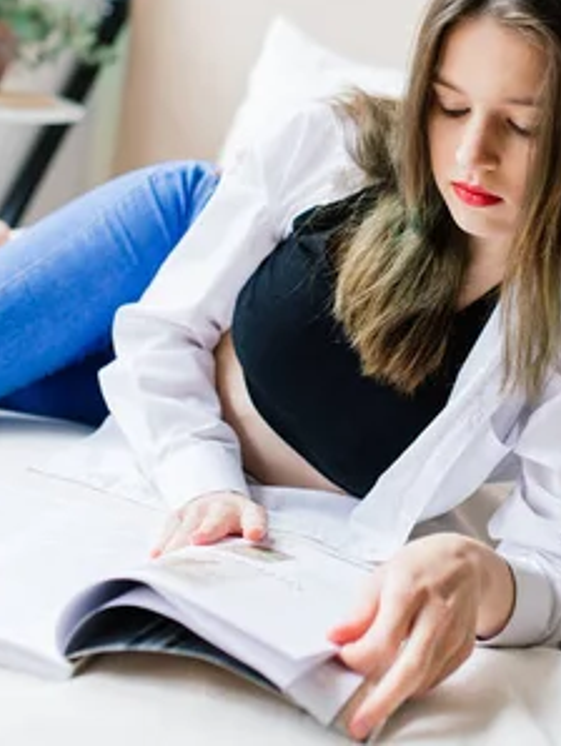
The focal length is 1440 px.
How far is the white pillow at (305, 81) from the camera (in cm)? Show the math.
Edge pixels: (293, 23), (226, 169)
True size ≈ 30.6 cm
Size in pixels = sqrt((293 - 226)^2 + (169 - 23)^2) = 161 px
Distance = focal length * true size / size in pixels = 1440 * 30.6 / 161 = 273.7 cm
